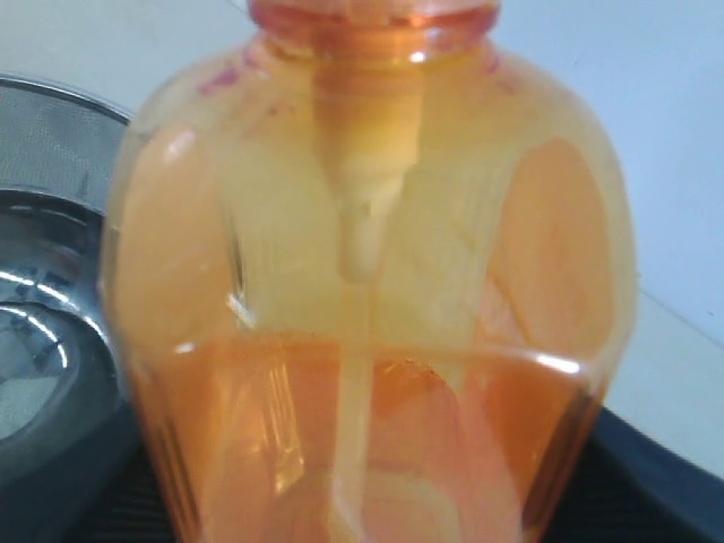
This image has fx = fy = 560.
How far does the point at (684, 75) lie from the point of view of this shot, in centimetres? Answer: 33.5 cm.
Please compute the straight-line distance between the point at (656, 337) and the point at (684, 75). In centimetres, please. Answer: 17.9 cm.
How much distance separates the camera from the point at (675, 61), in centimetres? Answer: 33.5 cm.
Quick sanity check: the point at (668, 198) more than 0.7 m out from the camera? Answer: No.
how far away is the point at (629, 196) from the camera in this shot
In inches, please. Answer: 15.4 in.
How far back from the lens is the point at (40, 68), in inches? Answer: 14.6 in.
